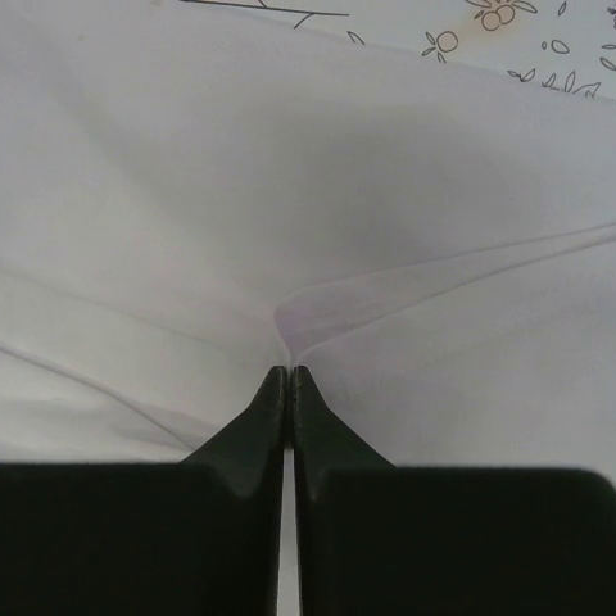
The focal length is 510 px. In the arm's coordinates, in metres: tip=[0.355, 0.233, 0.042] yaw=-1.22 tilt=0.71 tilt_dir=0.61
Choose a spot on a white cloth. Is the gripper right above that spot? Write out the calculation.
White cloth: at (153, 202)
Going straight down, the gripper lands at: (307, 355)
Error right in the picture: about -0.054 m
Error up in the picture: about 0.052 m
Picture right, in the arm's axes = (cos(yaw), sin(yaw)) = (cos(-1.22), sin(-1.22)) = (0.344, -0.939)
Picture up, in the arm's axes = (-sin(yaw), cos(yaw)) = (0.939, 0.344)
Move = error right * picture right + error up * picture up = -0.054 * (0.344, -0.939) + 0.052 * (0.939, 0.344) = (0.030, 0.069) m
New position = tip + move = (0.355, 0.233) + (0.030, 0.069) = (0.385, 0.302) m
Distance to move = sqrt(0.030^2 + 0.069^2) = 0.075 m
Lined up (within 0.02 m)? 0.075 >= 0.02, so no
